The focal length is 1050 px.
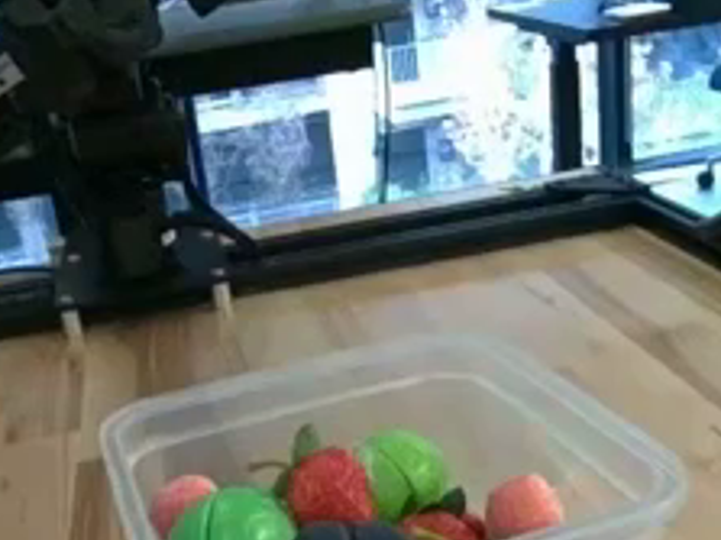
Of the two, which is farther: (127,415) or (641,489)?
(127,415)

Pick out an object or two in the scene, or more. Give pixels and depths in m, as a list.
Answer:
- produce [315, 502]: 0.378 m

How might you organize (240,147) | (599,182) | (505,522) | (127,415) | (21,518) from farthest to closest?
(240,147) > (599,182) > (21,518) > (127,415) > (505,522)

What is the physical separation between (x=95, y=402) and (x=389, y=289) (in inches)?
8.97

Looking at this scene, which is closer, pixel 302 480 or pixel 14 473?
pixel 302 480

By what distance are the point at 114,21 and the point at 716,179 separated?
3.668 meters

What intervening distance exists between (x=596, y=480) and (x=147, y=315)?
438 mm

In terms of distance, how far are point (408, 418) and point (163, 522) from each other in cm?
11.6

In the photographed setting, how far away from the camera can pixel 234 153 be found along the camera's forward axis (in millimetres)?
3357

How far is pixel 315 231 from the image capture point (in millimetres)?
821

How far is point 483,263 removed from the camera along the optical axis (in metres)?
0.763

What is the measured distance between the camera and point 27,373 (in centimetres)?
65.4

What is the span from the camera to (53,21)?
21.05 inches

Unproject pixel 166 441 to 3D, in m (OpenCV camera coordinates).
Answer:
(-0.079, 0.070, 0.418)

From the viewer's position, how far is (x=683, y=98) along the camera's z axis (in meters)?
3.854

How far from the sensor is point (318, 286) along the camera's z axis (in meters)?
0.756

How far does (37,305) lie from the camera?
72.2 cm

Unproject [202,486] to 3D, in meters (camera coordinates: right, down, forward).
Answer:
(-0.063, 0.086, 0.407)
